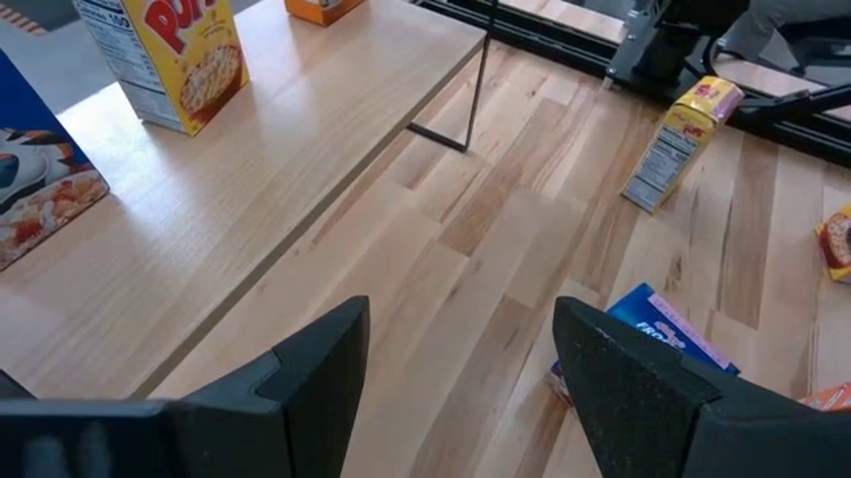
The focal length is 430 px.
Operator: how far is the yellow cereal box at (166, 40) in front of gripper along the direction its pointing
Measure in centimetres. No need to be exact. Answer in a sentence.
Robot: Looking down the gripper's axis, the fingertips are behind the yellow cereal box at (166, 40) by 17 centimetres.
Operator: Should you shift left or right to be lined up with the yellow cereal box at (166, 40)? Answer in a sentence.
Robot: From the hand's current position, the yellow cereal box at (166, 40) is to the left.
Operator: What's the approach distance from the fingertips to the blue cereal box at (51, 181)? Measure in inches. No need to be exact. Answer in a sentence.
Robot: The remaining forward travel before the fingers are even with the blue cereal box at (51, 181) is 5 inches.
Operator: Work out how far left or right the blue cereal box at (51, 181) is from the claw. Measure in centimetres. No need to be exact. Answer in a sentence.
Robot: The left-right offset of the blue cereal box at (51, 181) with respect to the end effector is 21 centimetres to the left.
